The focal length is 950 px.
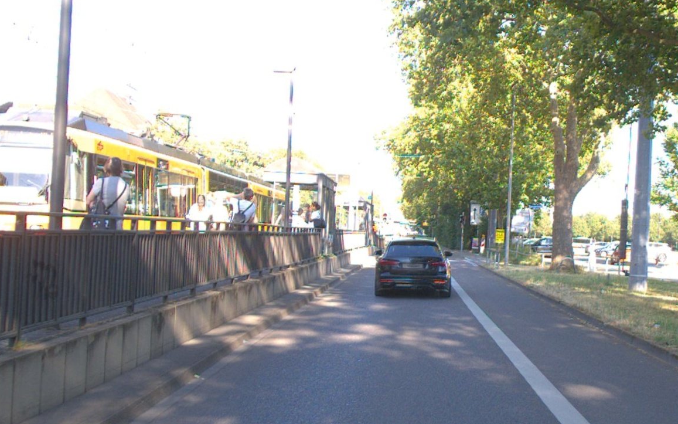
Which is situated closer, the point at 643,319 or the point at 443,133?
the point at 643,319

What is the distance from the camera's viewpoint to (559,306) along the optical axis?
1974 cm

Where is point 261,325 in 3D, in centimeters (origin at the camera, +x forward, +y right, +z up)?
(1437, -116, -163)

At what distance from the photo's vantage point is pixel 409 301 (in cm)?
2097

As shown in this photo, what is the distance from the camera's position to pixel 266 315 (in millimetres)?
15549

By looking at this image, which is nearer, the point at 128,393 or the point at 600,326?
the point at 128,393

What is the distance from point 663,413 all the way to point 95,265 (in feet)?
17.0

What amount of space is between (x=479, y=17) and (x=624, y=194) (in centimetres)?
920

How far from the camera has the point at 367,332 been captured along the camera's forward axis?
575 inches

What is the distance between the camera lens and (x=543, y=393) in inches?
353

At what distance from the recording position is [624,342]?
13.3 m

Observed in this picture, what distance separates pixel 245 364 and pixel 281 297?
888cm

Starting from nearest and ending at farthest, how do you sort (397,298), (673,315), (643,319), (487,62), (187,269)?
(187,269) < (643,319) < (673,315) < (397,298) < (487,62)

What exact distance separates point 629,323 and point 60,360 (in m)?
9.65

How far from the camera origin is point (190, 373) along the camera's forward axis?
983 cm

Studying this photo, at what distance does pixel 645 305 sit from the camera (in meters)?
19.0

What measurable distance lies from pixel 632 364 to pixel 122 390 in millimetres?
6075

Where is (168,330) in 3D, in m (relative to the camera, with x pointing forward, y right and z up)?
(10.80, -1.90, -1.27)

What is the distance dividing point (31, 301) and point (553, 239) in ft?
111

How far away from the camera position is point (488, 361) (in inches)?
444

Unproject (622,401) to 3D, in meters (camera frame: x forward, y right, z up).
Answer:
(8.57, 2.63, -1.68)

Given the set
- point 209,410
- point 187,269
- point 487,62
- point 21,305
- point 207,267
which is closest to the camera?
point 21,305

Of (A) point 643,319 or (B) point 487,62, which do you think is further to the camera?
(B) point 487,62
